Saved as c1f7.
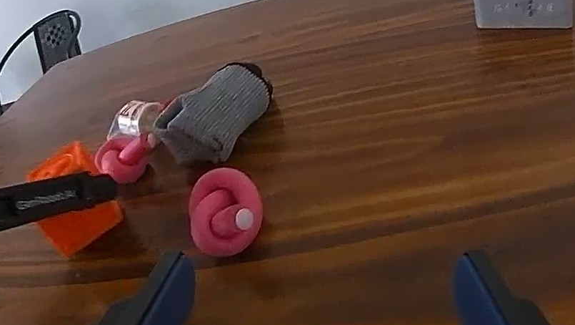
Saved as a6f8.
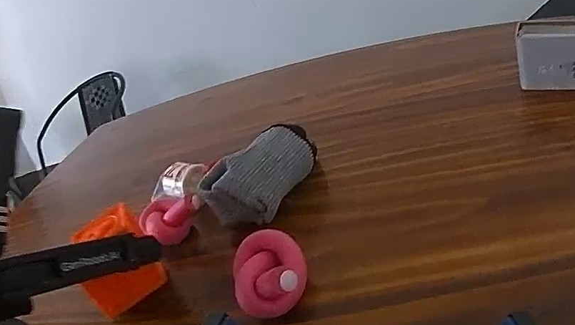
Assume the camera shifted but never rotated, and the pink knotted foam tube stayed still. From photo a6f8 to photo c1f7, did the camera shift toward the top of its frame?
no

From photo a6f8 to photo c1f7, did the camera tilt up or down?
down

